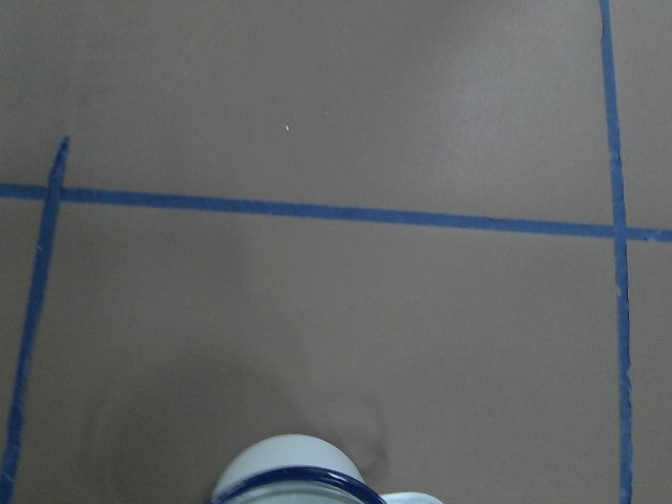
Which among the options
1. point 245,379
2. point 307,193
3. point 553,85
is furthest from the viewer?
point 553,85

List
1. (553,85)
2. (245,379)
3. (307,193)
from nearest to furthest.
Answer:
(245,379) < (307,193) < (553,85)

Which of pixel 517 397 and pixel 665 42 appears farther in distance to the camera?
pixel 665 42

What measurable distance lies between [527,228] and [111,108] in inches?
11.82

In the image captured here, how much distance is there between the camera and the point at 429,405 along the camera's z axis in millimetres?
325

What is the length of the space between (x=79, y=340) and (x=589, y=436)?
344mm

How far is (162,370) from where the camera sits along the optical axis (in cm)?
31.0

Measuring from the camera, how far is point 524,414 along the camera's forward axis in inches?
13.05

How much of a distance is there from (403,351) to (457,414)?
55mm

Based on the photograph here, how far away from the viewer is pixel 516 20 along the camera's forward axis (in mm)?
375

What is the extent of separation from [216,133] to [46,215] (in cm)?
12.2

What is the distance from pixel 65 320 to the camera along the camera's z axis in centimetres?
30.7

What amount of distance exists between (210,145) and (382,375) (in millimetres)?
194

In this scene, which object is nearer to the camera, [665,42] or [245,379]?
[245,379]

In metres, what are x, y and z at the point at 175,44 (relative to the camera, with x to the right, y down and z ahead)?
(-0.112, -0.147, 0.341)

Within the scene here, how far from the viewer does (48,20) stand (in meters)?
0.33

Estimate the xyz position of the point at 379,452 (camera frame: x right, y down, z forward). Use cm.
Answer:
(2.8, 12.8, 31.7)

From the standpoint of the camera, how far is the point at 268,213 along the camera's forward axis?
0.33 meters

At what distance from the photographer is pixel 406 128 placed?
35.1 centimetres

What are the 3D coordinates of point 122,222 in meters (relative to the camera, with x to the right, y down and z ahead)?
(-0.140, -0.021, 0.320)

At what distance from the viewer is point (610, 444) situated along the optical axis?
0.34 metres

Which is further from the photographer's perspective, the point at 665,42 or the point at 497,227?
the point at 665,42

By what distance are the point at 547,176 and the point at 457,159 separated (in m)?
0.07
